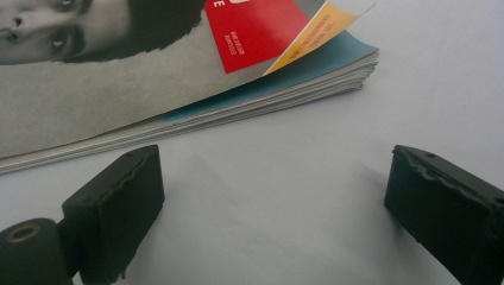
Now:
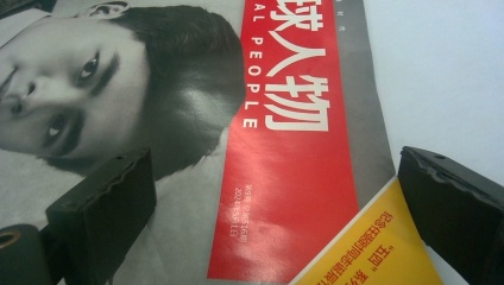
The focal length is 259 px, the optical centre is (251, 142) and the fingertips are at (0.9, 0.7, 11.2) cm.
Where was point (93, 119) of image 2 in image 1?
[13, 54]
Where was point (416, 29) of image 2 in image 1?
out of view
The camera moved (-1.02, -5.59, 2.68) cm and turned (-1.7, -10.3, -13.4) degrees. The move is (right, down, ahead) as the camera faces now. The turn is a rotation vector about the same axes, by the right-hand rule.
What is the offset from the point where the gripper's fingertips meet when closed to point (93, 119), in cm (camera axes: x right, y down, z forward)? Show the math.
Same point in image 1: (13, 54)
Lens distortion: small
Corrected for the turn = (13, 54) rotated by (1.7, 10.3, 13.4) degrees = (108, 15)
Disparity in y = 15 - 119 = -104 px
Pixels from centre = 15 - 142 = -127 px
Depth = (focal length * move down - pixels from centre * move ahead) / disparity = (259 * (-5.59) - (-127) * 2.68) / (-104) = (-1447.81 - (-340.36)) / (-104) = -1107.45 / (-104) = 10.6 cm
Right of the camera = (x - centre x) * depth / focal length = (93 - 251) * 10.6 / 259 = -6.5 cm
Down from the camera = (y - centre y) * depth / focal length = (119 - 142) * 10.6 / 259 = -0.9 cm
From the fingertips = (right, down, depth) - fingertips = (-6.5, -0.9, 10.6) - (0.9, 0.7, 11.2) = (-7.4, -1.6, -0.6) cm
Would the fingertips close on that exact spot? no
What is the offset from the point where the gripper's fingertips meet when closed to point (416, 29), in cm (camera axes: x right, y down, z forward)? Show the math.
Same point in image 1: out of view, so can't triangulate
Depth ~ 13.7 cm
Right of the camera = (x - centre x) * depth / focal length = (416 - 251) * 13.7 / 259 = 8.7 cm
Down from the camera = (y - centre y) * depth / focal length = (29 - 142) * 13.7 / 259 = -6.0 cm
From the fingertips = (right, down, depth) - fingertips = (8.7, -6.0, 13.7) - (0.9, 0.7, 11.2) = (7.8, -6.7, 2.5) cm
Would the fingertips close on that exact spot? no
